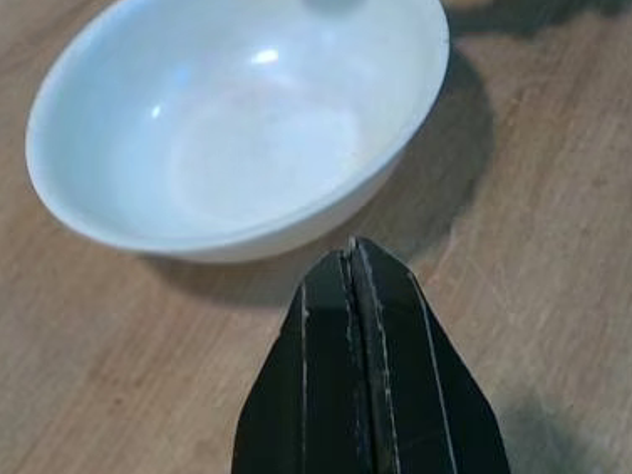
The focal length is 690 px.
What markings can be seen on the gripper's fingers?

The black fingers have pale, worn-looking lines along their edges.

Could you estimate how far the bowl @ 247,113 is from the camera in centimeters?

27.1 centimeters, roughly.

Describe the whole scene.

A white bowl sits on a brown, wood-like surface, casting a shadow to its lower right. The closed black fingers of a gripper reach up from the bottom of the photo towards it.

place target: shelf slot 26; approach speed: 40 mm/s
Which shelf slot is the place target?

Shelf slot 26

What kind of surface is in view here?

It is a light brown surface that looks like wood.

